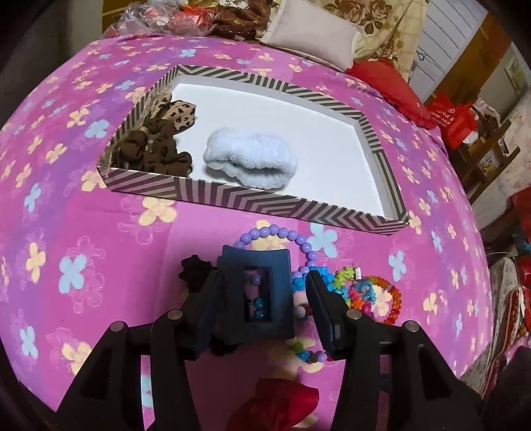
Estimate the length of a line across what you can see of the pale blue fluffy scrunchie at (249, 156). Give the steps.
Actual size ≈ 8.4 cm
Edge pixels: (204, 151), (297, 167)
Size in the image = √((297 − 204)² + (167 − 151)²) = 94 px
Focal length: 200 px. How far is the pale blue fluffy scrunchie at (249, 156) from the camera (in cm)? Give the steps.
Distance from the camera = focal length × actual size ÷ size in the image = 200 × 8.4 ÷ 94 = 17.9 cm
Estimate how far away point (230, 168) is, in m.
0.176
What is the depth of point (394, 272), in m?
0.208
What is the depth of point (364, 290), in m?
0.166
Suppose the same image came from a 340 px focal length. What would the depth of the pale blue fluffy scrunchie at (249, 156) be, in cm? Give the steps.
Distance from the camera = focal length × actual size ÷ size in the image = 340 × 8.4 ÷ 94 = 30.4 cm
